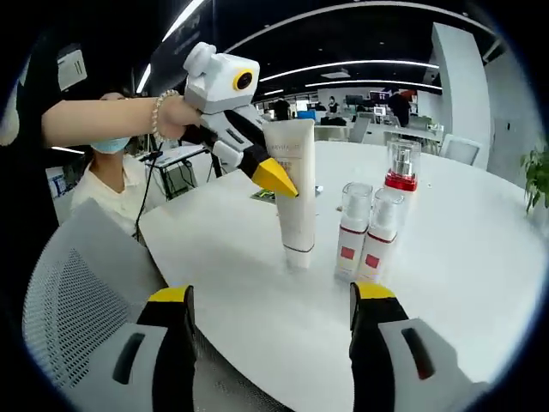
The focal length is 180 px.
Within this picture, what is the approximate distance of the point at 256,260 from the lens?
268mm

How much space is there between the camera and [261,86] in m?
4.875

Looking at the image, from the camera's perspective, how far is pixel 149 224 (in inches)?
16.67

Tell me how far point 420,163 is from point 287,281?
768mm

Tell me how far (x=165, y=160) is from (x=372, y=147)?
104.0 centimetres

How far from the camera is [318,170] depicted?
60.3 cm

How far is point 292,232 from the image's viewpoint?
0.710 feet

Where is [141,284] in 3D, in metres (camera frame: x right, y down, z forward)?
(-0.227, 0.136, 0.236)

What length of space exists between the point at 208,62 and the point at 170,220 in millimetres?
403

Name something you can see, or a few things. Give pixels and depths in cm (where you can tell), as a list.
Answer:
- white tube (298, 220): 20.4 cm
- table (481, 257)

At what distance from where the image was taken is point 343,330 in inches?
5.78

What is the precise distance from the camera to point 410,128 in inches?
99.67

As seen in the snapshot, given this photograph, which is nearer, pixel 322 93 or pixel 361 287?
pixel 361 287

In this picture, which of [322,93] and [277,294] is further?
[322,93]

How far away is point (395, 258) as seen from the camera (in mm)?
216

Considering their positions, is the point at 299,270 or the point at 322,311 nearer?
the point at 322,311

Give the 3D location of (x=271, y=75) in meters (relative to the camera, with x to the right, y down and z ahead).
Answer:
(-0.013, -3.944, 4.408)

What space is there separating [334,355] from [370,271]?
0.318 ft
